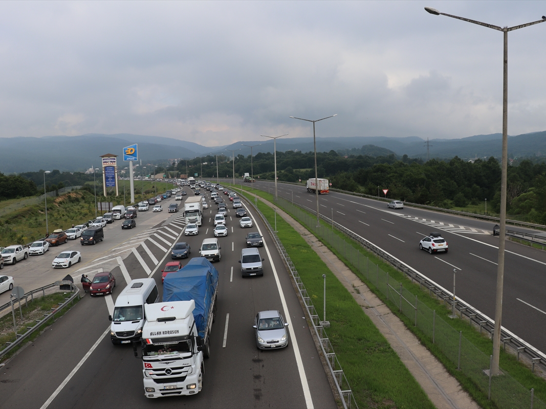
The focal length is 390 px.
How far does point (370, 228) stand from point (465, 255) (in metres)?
15.4

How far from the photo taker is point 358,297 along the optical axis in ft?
83.8

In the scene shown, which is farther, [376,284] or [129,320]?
[376,284]

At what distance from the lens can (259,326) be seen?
1750 centimetres

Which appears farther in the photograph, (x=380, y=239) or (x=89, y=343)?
(x=380, y=239)

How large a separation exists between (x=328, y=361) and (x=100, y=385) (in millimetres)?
8616

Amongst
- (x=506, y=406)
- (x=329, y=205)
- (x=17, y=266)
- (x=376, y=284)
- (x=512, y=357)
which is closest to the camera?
(x=506, y=406)

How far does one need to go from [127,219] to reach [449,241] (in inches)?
1804

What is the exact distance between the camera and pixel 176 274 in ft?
64.5

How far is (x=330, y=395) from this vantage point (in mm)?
13326

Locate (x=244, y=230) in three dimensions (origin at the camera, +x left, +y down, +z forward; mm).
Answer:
(3628, 3438, 50673)

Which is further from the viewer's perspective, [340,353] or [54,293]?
[54,293]

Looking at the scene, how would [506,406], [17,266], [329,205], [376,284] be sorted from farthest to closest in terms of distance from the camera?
[329,205] > [17,266] > [376,284] > [506,406]

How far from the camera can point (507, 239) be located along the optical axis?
38.3 meters

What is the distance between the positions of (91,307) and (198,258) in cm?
740

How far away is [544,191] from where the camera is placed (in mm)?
74769

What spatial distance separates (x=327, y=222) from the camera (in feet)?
170

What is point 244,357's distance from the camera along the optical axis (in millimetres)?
16582

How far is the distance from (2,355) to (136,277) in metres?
13.4

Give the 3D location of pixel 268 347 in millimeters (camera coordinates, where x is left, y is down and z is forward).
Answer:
(169, 6184, 16836)

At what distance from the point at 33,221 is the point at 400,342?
6441 cm

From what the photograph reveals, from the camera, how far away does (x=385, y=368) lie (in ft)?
50.8

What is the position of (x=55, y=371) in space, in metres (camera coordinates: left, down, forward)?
(8.73, 6.72, 15.85)
